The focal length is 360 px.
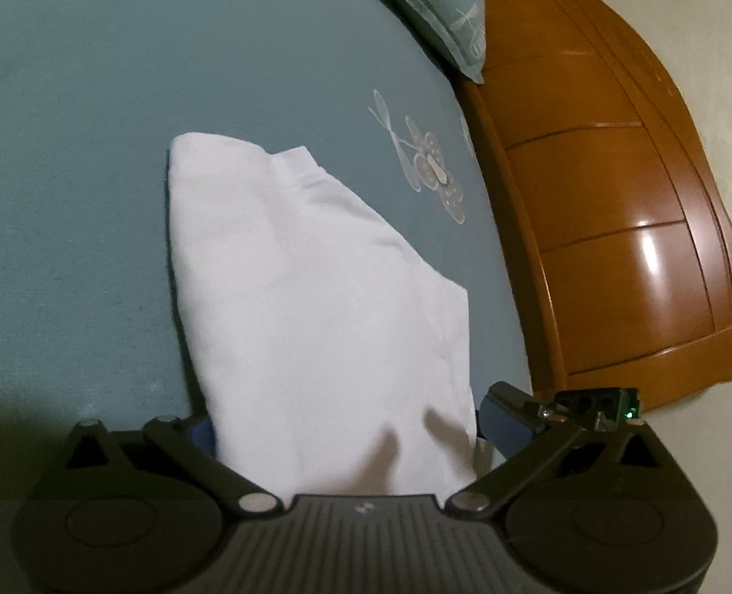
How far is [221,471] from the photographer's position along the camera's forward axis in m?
0.065

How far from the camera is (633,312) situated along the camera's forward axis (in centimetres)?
54.7

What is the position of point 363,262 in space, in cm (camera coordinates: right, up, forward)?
(-0.2, 1.9, 20.1)

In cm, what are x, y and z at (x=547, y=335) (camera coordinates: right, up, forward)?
(33.9, -7.0, 60.7)

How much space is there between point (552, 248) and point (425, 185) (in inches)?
15.89

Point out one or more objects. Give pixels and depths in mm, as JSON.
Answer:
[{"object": "white garment", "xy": [315, 294], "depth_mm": 162}, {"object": "pillow", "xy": [445, 27], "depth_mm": 581}, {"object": "bed", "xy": [77, 177], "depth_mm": 83}, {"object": "embroidered flower", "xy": [434, 170], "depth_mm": 413}, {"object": "wooden headboard", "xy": [611, 225], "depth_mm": 582}]

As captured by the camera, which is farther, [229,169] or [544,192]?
[544,192]

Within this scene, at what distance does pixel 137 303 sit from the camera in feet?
0.320

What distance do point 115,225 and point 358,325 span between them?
0.407 feet

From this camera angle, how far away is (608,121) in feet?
1.947

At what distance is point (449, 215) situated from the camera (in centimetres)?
41.0

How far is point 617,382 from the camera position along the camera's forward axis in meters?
0.543

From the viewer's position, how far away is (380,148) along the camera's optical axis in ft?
0.953

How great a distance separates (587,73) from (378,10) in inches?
21.55

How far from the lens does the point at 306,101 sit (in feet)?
0.690

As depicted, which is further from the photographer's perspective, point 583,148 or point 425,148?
point 583,148

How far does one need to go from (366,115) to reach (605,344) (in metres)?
0.589

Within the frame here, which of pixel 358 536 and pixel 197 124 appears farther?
pixel 197 124
